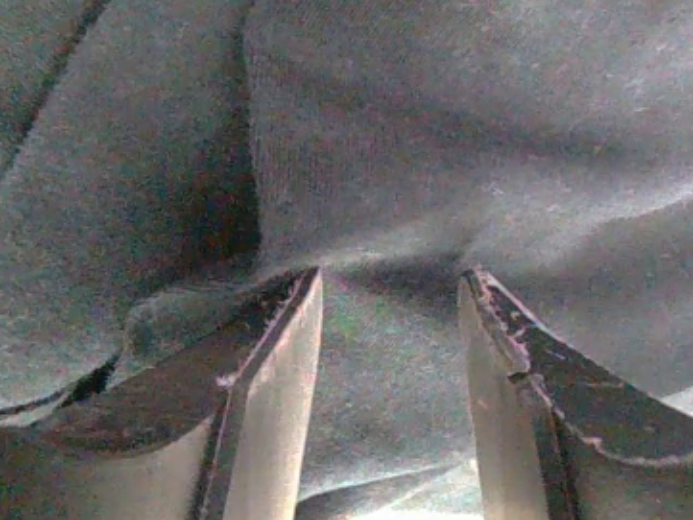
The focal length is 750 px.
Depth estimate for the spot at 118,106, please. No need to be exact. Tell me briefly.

Close to 11 cm.

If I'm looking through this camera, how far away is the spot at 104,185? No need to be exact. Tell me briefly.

Depth: 12 cm.

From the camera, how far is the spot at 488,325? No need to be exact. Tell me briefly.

Around 11 cm.

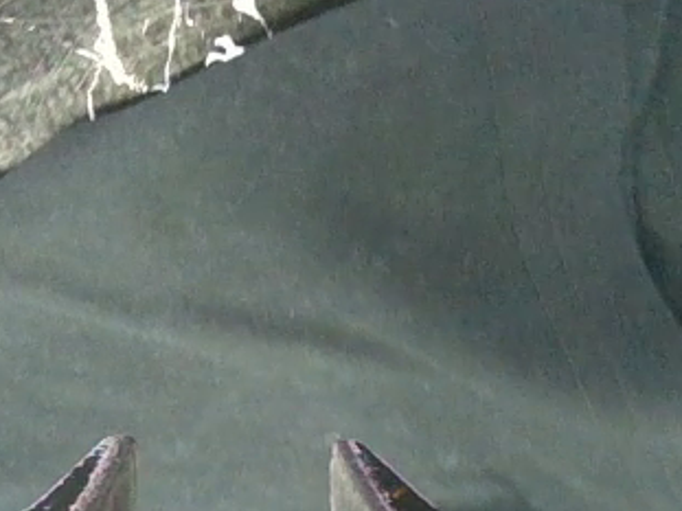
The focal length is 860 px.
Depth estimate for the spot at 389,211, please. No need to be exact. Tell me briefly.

Close to 19 cm.

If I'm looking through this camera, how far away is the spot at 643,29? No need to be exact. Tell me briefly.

Depth: 16 cm.

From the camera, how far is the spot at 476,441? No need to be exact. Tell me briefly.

Around 20 cm.

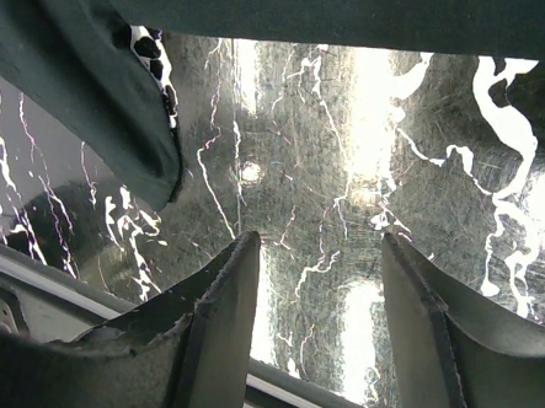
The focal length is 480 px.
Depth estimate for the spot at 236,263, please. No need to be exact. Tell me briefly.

Close to 12 cm.

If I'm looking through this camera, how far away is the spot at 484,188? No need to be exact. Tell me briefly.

Depth: 18 cm.

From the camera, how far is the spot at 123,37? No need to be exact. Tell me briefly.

Around 24 cm.

